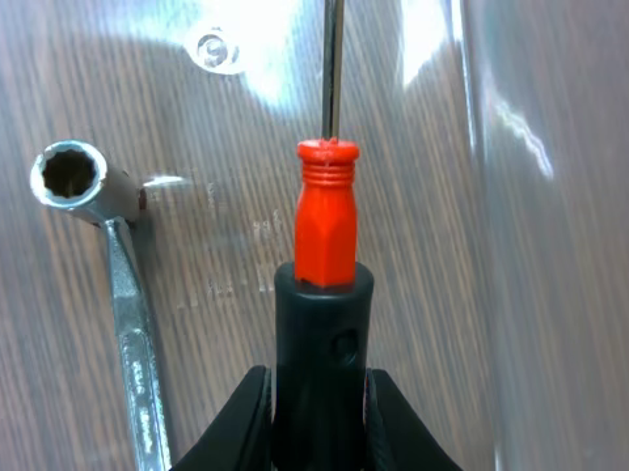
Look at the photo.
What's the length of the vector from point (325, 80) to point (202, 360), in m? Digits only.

0.096

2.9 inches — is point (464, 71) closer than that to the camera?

No.

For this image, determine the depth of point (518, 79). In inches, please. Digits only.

5.7

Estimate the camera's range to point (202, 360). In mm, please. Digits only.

134

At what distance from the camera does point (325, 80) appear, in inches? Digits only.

5.2

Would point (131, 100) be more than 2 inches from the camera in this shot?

Yes.

